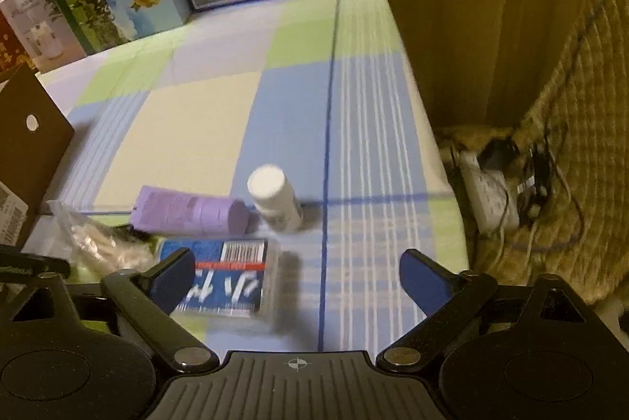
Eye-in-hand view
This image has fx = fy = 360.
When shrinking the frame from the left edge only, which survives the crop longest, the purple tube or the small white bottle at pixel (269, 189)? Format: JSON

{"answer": "the small white bottle"}

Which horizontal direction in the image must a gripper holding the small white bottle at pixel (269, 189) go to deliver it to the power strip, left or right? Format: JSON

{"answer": "right"}

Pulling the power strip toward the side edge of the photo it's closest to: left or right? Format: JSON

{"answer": "right"}

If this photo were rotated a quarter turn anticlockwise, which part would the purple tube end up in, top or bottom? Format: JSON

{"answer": "bottom"}

